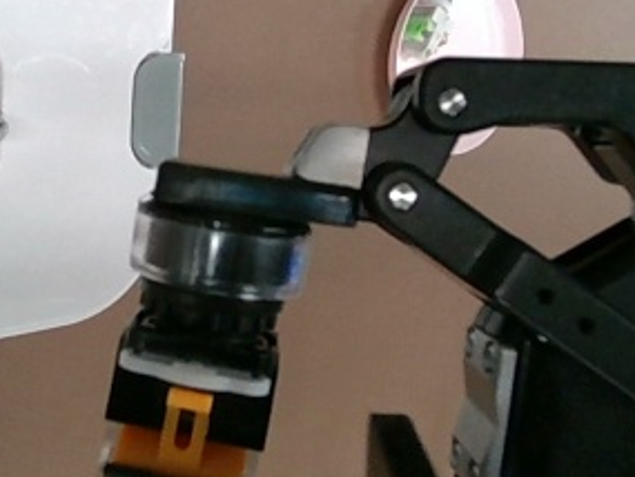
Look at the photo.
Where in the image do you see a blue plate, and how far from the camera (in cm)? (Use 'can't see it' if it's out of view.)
can't see it
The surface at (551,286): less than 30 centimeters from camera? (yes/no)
Yes
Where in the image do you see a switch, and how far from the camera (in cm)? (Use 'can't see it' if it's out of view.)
(201,382), 14 centimeters
